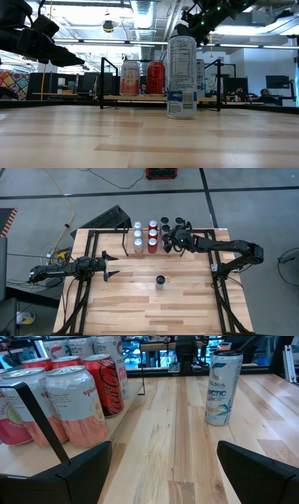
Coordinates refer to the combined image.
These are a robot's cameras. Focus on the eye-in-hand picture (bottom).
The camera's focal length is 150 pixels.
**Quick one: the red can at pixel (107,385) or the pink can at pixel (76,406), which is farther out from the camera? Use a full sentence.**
In this photo, of the pink can at pixel (76,406) and the red can at pixel (107,385), the more distant one is the red can.

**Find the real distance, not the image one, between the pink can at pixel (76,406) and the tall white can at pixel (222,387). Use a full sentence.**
The distance separating the pink can at pixel (76,406) and the tall white can at pixel (222,387) is roughly 0.279 m.

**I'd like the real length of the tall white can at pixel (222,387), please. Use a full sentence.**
The estimated length of the tall white can at pixel (222,387) is 0.166 m.

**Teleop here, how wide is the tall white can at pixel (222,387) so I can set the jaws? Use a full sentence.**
Side to side, the width of the tall white can at pixel (222,387) is about 0.057 m.

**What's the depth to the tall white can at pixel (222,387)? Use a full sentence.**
As far as I can tell, the tall white can at pixel (222,387) is 0.314 m from the camera.

